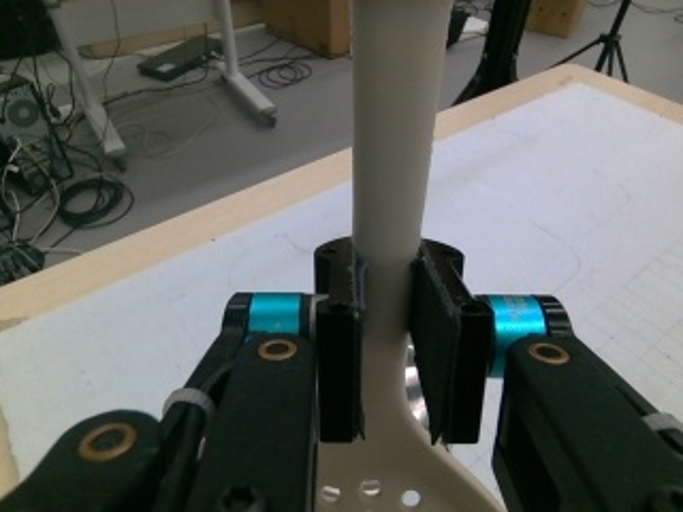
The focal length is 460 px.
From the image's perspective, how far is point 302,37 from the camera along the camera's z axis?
2.36 m

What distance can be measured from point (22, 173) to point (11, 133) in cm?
11.8

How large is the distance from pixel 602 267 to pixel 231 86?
1873 millimetres

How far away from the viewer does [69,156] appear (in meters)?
1.63

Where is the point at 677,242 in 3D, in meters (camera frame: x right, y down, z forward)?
(0.326, -0.013, 0.447)

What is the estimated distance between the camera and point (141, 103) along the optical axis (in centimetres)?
194.5

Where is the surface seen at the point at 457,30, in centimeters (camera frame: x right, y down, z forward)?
(58.5, -113.3, 232.3)

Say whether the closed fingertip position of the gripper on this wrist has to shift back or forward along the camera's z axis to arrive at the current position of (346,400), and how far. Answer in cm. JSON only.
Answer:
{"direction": "back", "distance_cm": 3.4}

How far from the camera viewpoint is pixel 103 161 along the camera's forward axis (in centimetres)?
163.8

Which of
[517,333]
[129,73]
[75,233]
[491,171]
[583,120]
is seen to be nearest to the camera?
[517,333]

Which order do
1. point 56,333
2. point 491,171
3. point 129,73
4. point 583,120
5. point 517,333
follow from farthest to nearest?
point 129,73, point 583,120, point 491,171, point 56,333, point 517,333

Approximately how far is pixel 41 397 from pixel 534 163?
1.730ft

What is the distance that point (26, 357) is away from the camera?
34.4cm

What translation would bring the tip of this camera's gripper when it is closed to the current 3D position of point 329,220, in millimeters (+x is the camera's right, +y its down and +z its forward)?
(-21, -42, 346)

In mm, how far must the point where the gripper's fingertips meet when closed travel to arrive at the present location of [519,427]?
51

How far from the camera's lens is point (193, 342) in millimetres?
357

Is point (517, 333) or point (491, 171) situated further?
point (491, 171)

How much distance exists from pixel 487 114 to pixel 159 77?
1.86m

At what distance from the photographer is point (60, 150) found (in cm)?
146.7

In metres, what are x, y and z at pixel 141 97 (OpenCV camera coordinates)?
(-0.860, -0.685, 1.984)

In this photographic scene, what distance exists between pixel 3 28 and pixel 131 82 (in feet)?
2.20

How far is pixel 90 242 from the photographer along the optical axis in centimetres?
136.6

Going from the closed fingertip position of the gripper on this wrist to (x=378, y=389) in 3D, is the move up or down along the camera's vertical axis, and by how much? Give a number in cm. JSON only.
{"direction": "down", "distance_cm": 2.5}

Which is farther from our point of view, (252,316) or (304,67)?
(304,67)

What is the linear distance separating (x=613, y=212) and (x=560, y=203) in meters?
0.05

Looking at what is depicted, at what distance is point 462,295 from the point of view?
82 millimetres
